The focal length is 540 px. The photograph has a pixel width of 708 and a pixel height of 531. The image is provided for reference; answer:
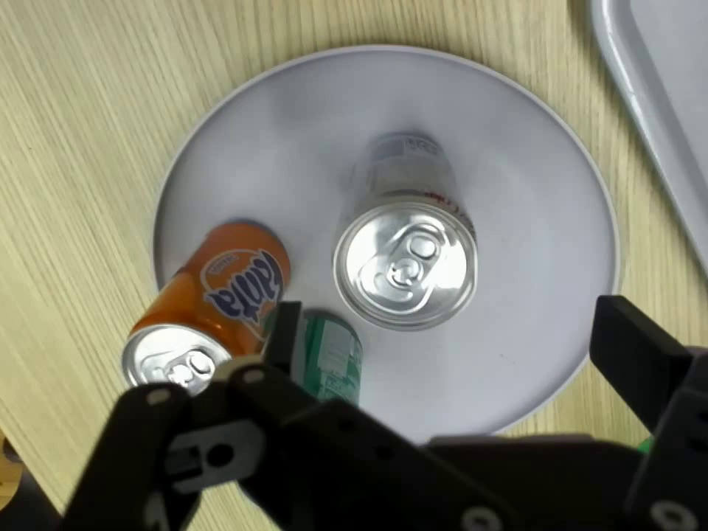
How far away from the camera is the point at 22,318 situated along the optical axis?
360 millimetres

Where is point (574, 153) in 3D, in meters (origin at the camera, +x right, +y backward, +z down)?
(0.110, -0.269, -0.056)

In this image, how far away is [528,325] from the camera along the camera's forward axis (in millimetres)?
329

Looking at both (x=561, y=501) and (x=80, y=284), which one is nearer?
(x=561, y=501)

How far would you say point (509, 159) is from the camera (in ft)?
0.925

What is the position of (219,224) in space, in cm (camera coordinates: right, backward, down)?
(-7.8, -31.0, -2.4)

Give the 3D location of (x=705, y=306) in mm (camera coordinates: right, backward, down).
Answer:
(206, -318, 24)

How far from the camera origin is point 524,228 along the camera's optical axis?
300mm

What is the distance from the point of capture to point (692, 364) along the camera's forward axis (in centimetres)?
11.3

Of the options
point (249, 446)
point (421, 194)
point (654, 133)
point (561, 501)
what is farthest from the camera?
point (654, 133)

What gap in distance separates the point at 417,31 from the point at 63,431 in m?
0.377

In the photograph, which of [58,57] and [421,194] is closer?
[421,194]

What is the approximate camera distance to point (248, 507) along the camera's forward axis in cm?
43.6

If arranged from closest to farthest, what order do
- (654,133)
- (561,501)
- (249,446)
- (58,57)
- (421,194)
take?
(561,501)
(249,446)
(421,194)
(654,133)
(58,57)

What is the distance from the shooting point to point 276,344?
129 mm

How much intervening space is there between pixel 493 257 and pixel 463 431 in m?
0.128

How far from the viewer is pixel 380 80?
264 mm

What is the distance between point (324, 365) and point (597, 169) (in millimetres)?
172

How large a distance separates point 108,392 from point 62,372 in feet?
0.113

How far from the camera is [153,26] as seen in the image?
266mm

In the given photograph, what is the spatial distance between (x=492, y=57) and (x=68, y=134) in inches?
9.07

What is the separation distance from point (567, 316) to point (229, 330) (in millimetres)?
200
